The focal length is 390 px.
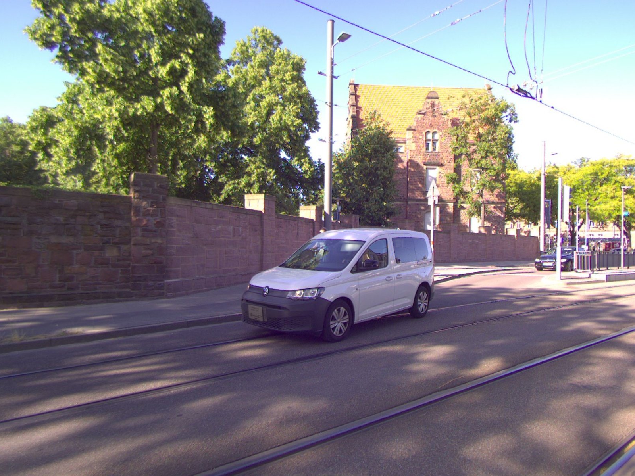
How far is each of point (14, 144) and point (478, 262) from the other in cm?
6832

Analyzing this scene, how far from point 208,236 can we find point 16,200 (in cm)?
412

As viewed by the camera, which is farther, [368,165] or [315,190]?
[315,190]

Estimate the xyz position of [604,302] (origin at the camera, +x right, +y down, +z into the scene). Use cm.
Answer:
(735, 160, 974)

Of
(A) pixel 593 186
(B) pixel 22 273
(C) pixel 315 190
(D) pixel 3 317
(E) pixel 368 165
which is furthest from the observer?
(A) pixel 593 186

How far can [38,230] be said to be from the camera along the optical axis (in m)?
8.10

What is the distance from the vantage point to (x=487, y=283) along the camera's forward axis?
546 inches

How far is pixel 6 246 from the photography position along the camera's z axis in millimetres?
7836

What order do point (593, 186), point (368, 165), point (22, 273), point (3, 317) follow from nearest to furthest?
point (3, 317), point (22, 273), point (368, 165), point (593, 186)

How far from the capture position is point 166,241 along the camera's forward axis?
9.33 metres

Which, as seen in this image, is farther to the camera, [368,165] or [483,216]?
[483,216]

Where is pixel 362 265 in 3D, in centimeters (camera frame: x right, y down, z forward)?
(79, 46, 679)

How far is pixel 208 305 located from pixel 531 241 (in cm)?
3523

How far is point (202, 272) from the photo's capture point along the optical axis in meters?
10.5

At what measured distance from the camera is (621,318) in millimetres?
7712

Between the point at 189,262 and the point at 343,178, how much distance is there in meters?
17.6

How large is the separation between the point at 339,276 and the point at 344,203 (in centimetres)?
2049

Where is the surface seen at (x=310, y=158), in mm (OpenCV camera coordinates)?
(-577, -7044, 36038)

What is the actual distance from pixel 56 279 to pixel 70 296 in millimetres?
441

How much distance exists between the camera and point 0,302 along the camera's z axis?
773 centimetres

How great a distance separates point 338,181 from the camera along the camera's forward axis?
26.3 meters

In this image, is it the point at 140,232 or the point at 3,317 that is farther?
the point at 140,232

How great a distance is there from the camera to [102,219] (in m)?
8.69
